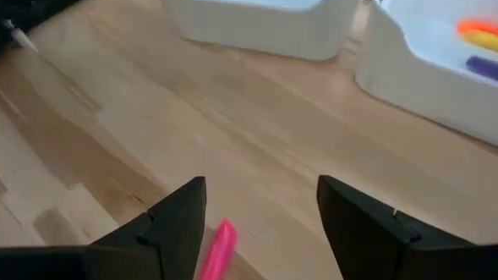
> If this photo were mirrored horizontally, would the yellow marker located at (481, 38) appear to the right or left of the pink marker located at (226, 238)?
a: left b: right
a
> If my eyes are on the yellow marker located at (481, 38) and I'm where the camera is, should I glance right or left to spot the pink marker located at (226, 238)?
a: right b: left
b
